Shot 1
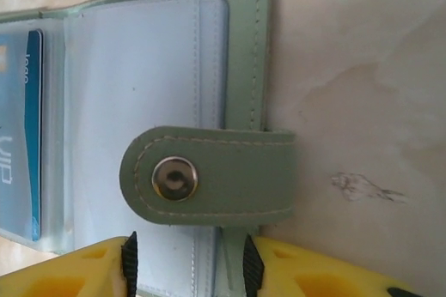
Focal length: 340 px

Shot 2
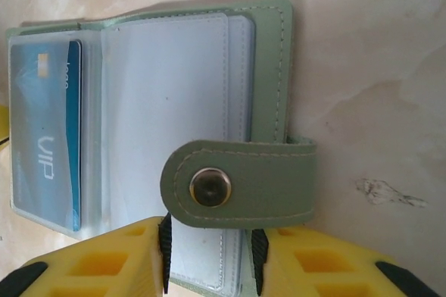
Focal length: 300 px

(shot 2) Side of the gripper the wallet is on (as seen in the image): left
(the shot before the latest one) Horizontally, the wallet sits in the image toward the left.
